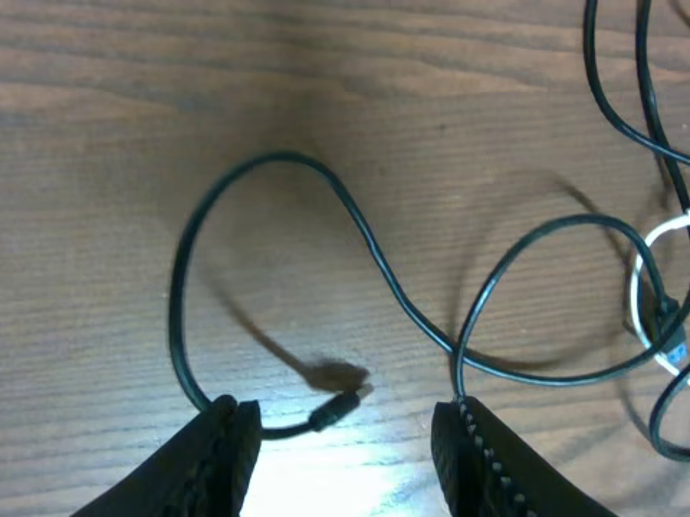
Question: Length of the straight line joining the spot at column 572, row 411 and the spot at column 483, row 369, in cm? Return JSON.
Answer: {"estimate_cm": 5.5}

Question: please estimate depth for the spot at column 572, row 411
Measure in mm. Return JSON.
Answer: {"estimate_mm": 238}

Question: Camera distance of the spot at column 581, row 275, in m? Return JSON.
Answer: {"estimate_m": 0.243}

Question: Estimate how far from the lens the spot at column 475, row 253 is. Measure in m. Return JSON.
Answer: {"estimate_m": 0.234}

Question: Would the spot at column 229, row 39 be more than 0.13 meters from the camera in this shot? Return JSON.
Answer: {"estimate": true}

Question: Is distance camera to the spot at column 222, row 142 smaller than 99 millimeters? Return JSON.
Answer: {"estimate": false}

